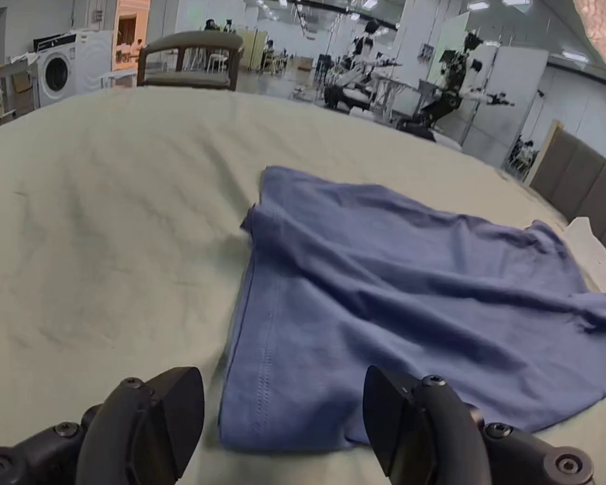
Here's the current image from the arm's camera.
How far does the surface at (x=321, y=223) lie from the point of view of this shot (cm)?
Measured from the camera, the surface at (x=321, y=223) is 25.5 centimetres away.
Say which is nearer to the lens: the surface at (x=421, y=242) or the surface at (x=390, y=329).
Comparing the surface at (x=421, y=242) with the surface at (x=390, y=329), the nearer to the camera is the surface at (x=390, y=329).
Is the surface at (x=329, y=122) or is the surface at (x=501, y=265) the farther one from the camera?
Between the surface at (x=329, y=122) and the surface at (x=501, y=265), the object deeper in the scene is the surface at (x=329, y=122).
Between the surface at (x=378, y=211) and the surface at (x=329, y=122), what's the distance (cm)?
The direct distance between the surface at (x=378, y=211) and the surface at (x=329, y=122) works out to 45.0 centimetres.
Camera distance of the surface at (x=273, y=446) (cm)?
In camera coordinates, the surface at (x=273, y=446) has a depth of 10.1 centimetres.
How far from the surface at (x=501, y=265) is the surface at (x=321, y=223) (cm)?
A straight line from the surface at (x=321, y=223) to the surface at (x=501, y=265) would be 25.0 centimetres long.
